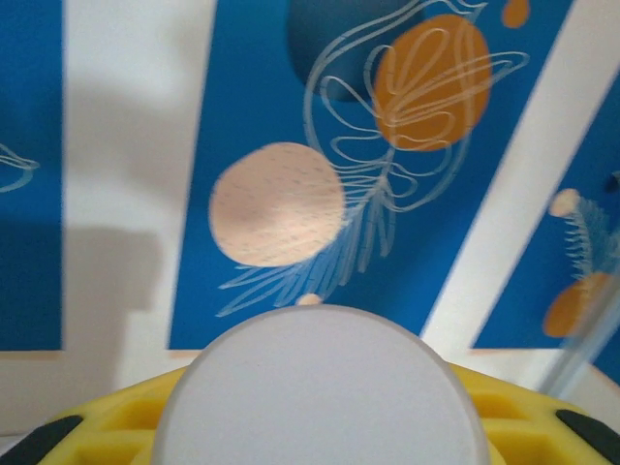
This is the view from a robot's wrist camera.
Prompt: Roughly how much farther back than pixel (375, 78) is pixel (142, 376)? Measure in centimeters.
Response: Estimated 9.5 cm.

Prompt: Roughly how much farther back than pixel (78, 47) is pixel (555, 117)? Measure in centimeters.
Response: Estimated 18.5 cm.

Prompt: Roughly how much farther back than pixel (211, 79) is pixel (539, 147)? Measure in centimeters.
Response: Estimated 15.8 cm.

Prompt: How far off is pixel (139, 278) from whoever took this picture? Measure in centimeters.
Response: Somewhere near 46.5 cm.

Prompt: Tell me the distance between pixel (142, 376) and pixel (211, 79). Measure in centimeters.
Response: approx 41.0 cm

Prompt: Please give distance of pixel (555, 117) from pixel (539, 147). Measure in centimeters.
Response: Looks like 4.4 cm.

